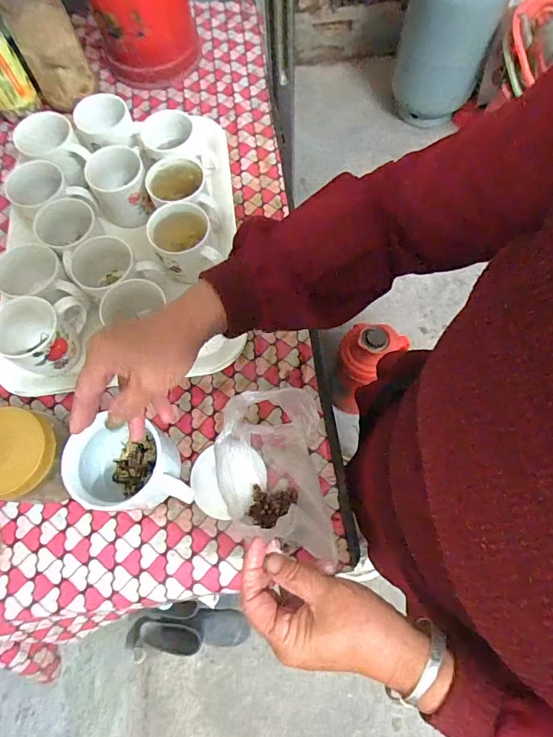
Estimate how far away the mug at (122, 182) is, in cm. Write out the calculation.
Edges: (108, 146), (129, 228)
Actual span ≈ 12.0 cm
Apparent span = √((129 − 108)² + (228 − 146)²) = 85 px
Focal length ≈ 430 px
Distance = focal length × actual span / apparent span = 430 × 12.0 / 85 = 60.7 cm
